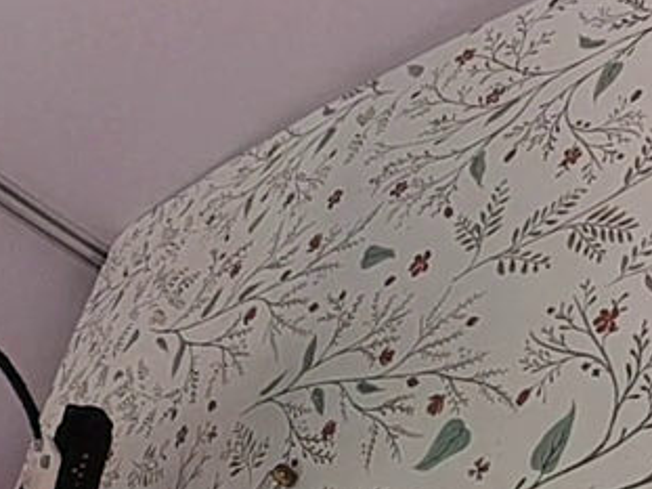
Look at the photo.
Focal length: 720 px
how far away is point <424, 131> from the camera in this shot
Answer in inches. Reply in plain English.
Point <424, 131> appears at a camera distance of 19.9 in.
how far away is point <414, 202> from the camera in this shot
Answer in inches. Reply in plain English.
Point <414, 202> appears at a camera distance of 18.2 in.
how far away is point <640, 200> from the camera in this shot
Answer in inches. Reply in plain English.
Point <640, 200> appears at a camera distance of 12.5 in.
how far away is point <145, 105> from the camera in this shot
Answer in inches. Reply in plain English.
Point <145, 105> appears at a camera distance of 29.5 in.
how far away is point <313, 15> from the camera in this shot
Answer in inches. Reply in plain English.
Point <313, 15> appears at a camera distance of 23.7 in.
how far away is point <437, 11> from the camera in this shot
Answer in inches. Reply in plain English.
Point <437, 11> appears at a camera distance of 22.2 in.
